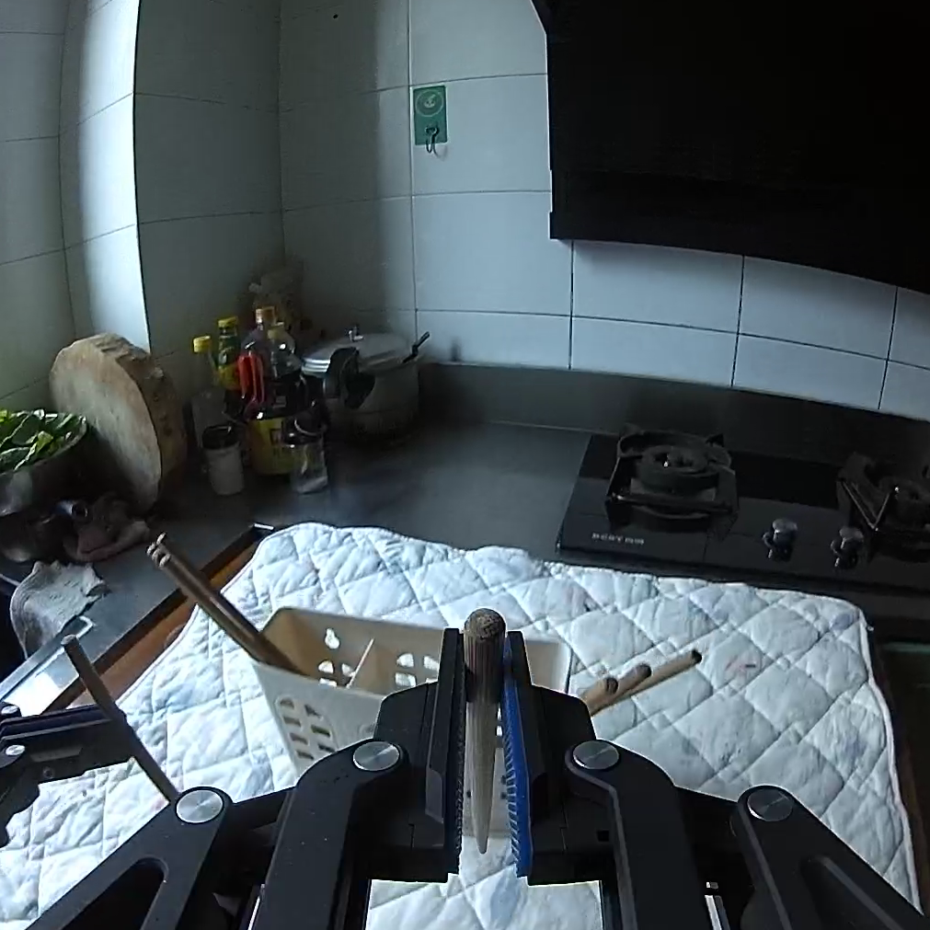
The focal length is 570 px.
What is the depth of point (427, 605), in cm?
59.8
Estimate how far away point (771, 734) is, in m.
0.41
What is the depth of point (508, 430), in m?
1.12
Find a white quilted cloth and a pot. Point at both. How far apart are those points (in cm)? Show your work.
White quilted cloth: pixel (780, 704), depth ≈ 43.9 cm
Pot: pixel (372, 384), depth ≈ 98.1 cm
Gap in the image plane ≈ 60.7 cm
Depth gap = 98.1 − 43.9 = 54.2 cm
Total distance = √(gap in the image plane² + depth gap²) = √(60.7² + 54.2²) = 81.4 cm
